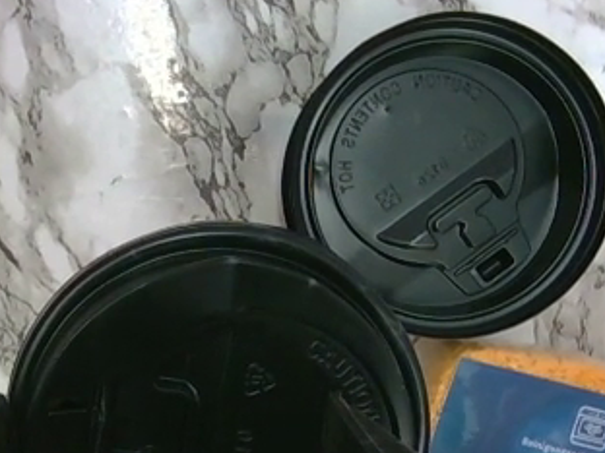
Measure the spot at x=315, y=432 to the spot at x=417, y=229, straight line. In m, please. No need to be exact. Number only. 0.10
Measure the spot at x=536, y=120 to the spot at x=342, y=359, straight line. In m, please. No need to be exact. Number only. 0.13
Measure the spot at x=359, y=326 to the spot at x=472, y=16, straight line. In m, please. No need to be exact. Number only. 0.12
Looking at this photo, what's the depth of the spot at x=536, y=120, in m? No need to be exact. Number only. 0.25
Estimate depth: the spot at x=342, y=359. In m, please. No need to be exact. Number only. 0.15
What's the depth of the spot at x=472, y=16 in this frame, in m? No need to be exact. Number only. 0.23
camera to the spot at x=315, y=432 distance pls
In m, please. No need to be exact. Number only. 0.15
